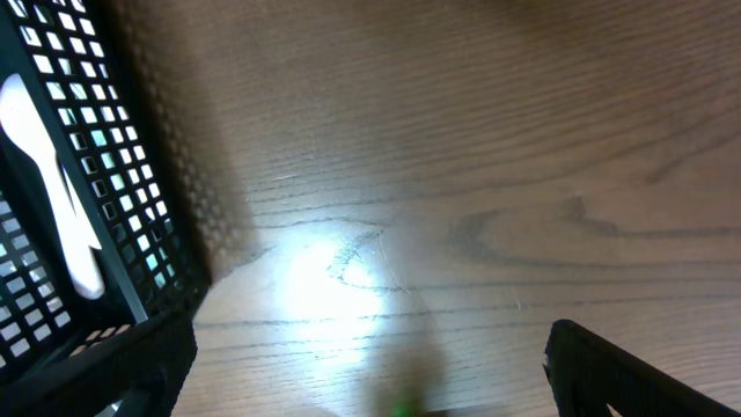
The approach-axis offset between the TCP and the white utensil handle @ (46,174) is 6.4 inches.
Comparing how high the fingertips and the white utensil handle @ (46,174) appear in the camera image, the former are lower.
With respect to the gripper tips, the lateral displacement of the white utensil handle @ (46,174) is 8.5 inches left.
